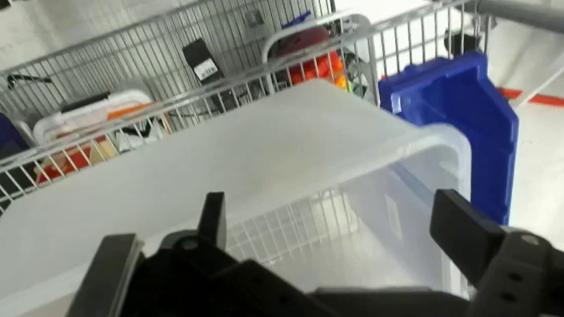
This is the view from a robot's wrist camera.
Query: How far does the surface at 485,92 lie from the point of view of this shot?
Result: 52.5 cm
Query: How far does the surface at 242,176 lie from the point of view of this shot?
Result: 37.2 cm
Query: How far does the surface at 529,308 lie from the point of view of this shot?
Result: 8.5 cm
